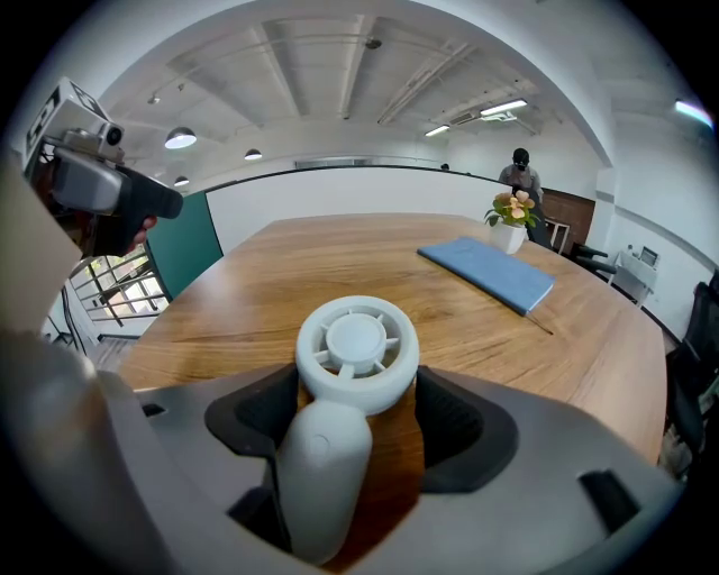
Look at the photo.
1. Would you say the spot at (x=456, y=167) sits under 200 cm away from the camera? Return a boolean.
false
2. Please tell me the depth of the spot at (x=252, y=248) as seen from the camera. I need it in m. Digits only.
0.378
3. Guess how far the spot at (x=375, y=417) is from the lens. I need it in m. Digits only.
0.088
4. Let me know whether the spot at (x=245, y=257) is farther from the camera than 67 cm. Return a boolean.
false
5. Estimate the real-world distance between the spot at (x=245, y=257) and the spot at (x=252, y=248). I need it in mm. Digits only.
61
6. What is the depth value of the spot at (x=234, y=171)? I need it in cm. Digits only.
429.7
